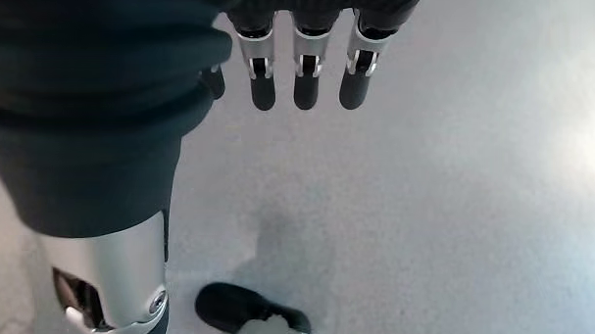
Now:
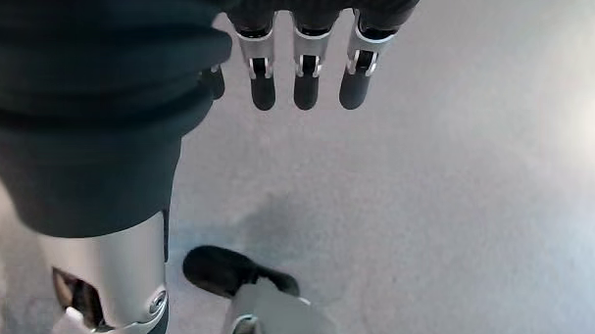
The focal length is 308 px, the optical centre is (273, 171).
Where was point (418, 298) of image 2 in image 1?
[426, 330]
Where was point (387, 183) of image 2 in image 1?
[390, 216]
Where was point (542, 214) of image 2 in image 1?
[537, 244]
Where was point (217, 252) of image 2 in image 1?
[227, 288]
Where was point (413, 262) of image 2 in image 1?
[419, 294]
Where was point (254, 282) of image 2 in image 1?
[264, 319]
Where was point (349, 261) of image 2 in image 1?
[357, 294]
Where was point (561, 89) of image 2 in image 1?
[544, 125]
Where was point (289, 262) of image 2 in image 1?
[298, 295]
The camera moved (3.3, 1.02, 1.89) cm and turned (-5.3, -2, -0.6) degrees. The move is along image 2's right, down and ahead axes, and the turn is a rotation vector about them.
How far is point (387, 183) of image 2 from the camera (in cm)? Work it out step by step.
Same point in image 1: (390, 216)
Lens distortion: small
Corrected for the turn = (390, 216) rotated by (5.3, 2, 0.6) degrees = (401, 189)
Parallax in x = 401 - 387 = 14 px
Pixels from centre = 401 - 273 = 128 px
Depth = (focal length * move right - pixels from centre * move ahead) / parallax = (308 * 3.3 - 128 * 1.89) / 14 = (1016.4 - 241.92) / 14 = 774.48 / 14 = 55.3 cm
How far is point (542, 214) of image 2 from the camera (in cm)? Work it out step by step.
Same point in image 1: (537, 244)
Lens distortion: small
Corrected for the turn = (537, 244) rotated by (5.3, 2, 0.6) degrees = (551, 219)
Parallax in x = 551 - 542 = 9 px, too small to triangulate
Depth ≈ 55.1 cm
